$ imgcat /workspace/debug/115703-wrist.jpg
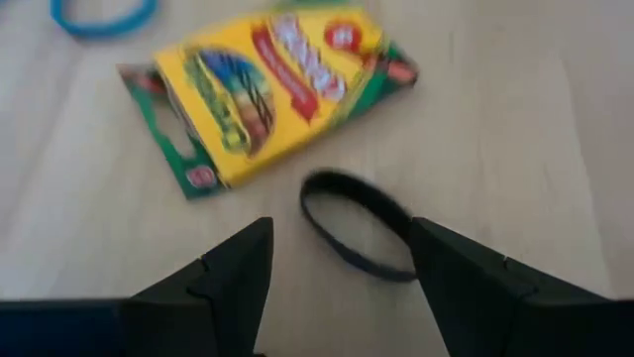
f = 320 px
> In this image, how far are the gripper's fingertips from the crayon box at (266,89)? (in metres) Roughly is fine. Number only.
0.07
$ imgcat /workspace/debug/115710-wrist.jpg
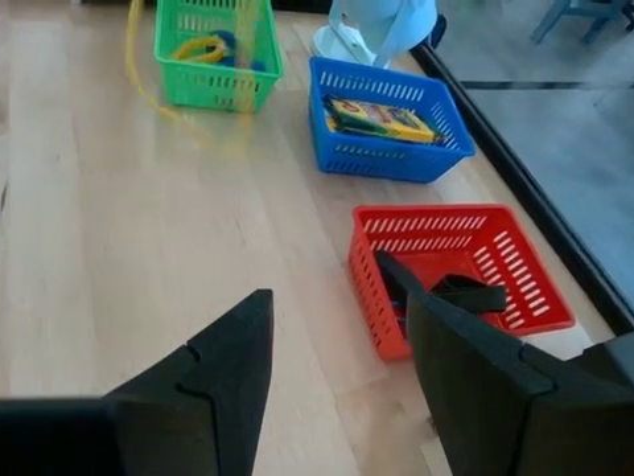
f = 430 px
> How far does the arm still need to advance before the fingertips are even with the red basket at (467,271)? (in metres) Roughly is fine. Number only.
0.26
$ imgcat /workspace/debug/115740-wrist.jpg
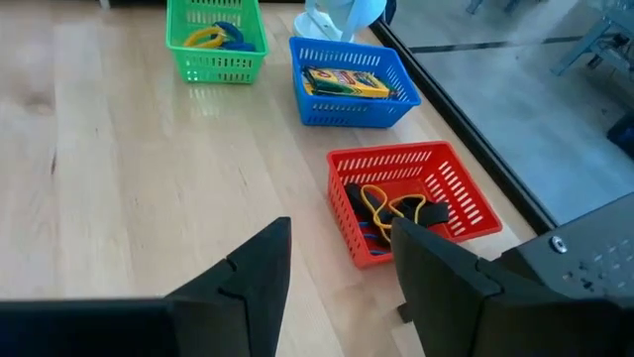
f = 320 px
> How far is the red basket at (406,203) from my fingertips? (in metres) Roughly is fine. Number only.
0.25
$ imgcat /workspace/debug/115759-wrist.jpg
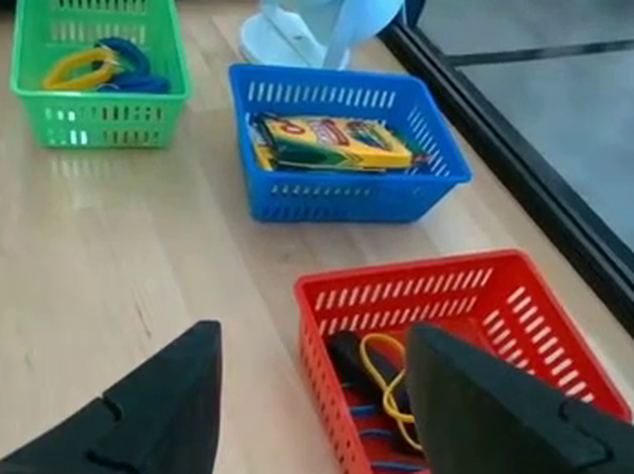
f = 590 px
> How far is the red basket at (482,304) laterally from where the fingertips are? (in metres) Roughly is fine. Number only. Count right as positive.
0.13
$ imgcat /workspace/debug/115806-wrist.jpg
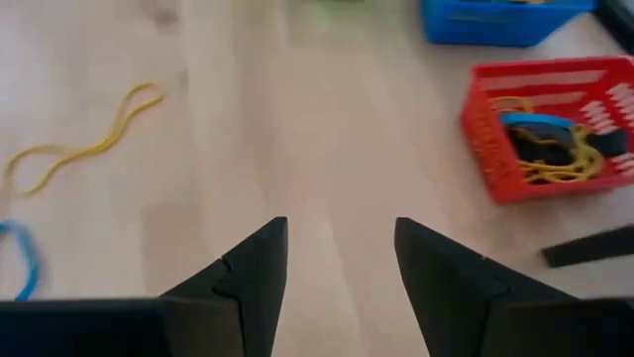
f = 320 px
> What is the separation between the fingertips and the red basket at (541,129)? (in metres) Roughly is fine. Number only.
0.22
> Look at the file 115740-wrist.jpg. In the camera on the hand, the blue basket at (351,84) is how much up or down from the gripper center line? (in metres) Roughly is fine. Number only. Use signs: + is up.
0.02
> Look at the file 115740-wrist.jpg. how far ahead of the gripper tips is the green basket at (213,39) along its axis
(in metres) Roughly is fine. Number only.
0.38
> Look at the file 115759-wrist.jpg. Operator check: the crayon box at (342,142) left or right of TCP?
right
